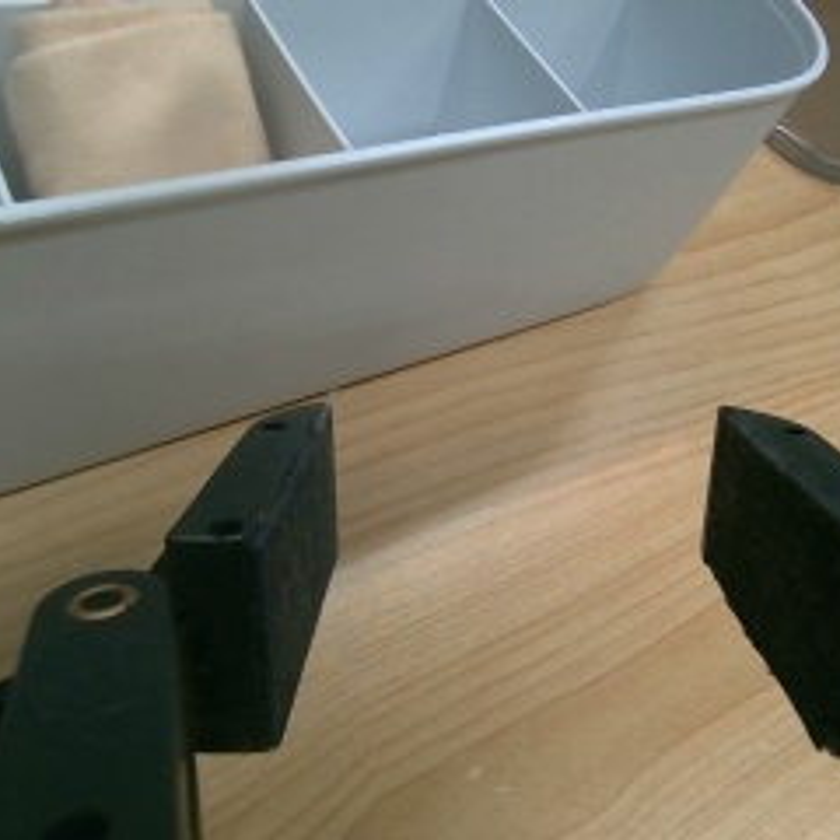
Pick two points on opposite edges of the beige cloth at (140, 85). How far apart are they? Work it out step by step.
Real size: about 4.5 cm
Edge pixels: (8, 107), (243, 69)
Size in the image = sqrt((243 - 8)^2 + (107 - 69)^2) = 238 px
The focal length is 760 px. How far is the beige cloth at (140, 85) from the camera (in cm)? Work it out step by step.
Distance from the camera = focal length * real size / size in the image = 760 * 4.5 / 238 = 14.4 cm
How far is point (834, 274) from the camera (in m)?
0.266
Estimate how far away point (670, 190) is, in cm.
17.8
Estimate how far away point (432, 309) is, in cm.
17.1
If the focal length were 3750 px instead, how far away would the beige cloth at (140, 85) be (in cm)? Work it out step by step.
Distance from the camera = focal length * real size / size in the image = 3750 * 4.5 / 238 = 70.9 cm
